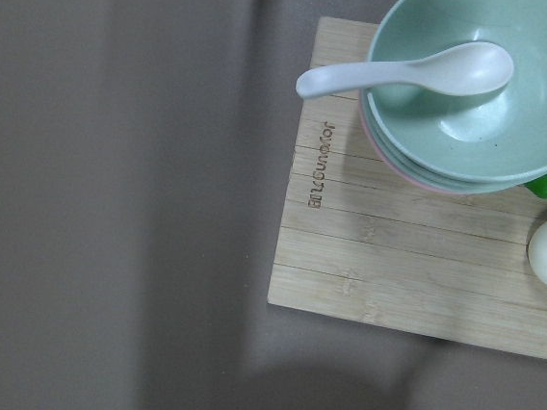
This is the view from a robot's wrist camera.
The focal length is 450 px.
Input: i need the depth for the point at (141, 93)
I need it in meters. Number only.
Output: 0.384
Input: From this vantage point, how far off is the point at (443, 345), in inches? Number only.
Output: 14.5
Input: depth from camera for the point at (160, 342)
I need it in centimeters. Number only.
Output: 38.3
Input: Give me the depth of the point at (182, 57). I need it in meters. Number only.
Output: 0.382
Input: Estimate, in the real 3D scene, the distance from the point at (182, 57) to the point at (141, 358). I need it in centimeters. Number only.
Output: 26.3
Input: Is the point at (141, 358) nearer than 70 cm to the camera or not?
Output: Yes.
